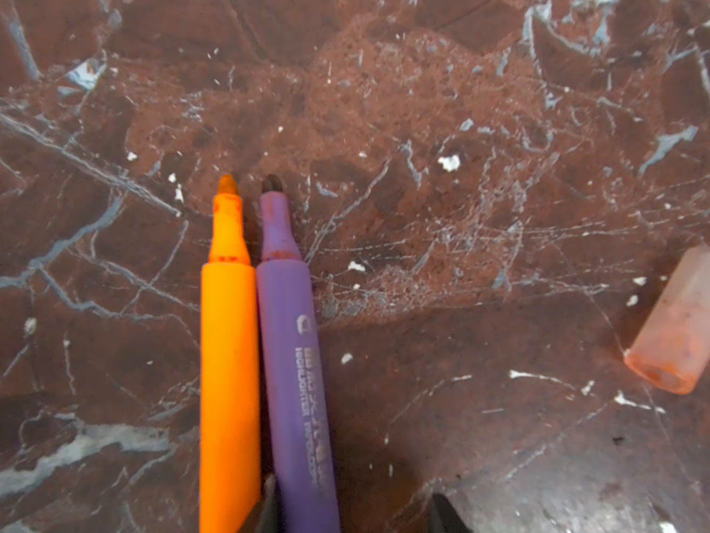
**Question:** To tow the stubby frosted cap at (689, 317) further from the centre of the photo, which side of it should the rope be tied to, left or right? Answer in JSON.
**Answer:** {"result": "right"}

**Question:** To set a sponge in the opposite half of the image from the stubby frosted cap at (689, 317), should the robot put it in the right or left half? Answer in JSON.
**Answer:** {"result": "left"}

